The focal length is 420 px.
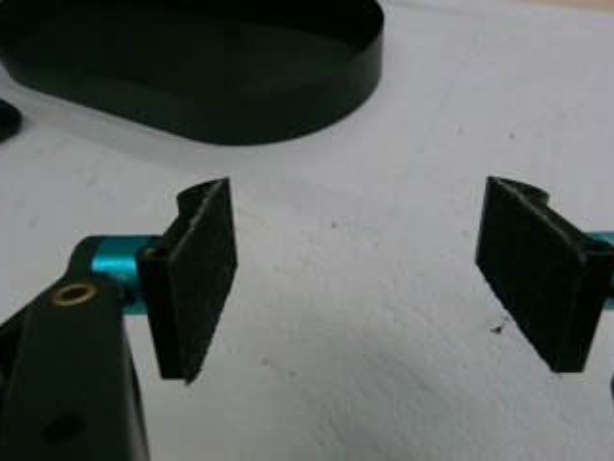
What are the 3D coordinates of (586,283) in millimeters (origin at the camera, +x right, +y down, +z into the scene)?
(48, 9, 70)

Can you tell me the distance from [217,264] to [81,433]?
54mm

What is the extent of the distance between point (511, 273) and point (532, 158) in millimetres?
132

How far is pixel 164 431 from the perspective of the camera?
13.4 centimetres

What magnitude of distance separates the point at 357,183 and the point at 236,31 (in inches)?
7.51

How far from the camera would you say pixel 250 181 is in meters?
0.21

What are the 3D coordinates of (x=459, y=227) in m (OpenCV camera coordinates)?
(0.065, -0.001, 0.175)

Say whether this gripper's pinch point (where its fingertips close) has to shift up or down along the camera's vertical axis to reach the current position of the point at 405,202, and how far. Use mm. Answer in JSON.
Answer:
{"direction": "up", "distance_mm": 19}

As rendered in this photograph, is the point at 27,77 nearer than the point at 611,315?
No

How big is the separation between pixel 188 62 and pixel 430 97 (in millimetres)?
168

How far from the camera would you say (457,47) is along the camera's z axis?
27.3 cm

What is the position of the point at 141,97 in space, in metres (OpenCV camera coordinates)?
(-0.088, -0.071, 0.225)

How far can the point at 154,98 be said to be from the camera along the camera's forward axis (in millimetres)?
220

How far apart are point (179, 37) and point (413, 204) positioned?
239 millimetres

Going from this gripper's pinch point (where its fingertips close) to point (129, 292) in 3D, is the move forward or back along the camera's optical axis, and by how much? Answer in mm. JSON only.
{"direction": "back", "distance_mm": 29}

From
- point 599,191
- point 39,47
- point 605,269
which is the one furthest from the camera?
point 39,47

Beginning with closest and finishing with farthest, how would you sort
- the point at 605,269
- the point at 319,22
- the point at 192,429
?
the point at 605,269
the point at 192,429
the point at 319,22

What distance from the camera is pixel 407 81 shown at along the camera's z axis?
0.824 ft

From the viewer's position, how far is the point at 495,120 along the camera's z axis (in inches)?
8.65

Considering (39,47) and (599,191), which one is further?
(39,47)

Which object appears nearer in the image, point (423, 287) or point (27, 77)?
point (423, 287)

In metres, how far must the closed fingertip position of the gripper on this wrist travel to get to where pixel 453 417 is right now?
0.06

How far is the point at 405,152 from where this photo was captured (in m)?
0.21

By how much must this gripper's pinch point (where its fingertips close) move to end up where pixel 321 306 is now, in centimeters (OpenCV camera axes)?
(-0.8, 2.2, 4.6)

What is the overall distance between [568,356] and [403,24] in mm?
286

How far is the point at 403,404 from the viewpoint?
0.432 feet

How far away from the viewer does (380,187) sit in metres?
0.20
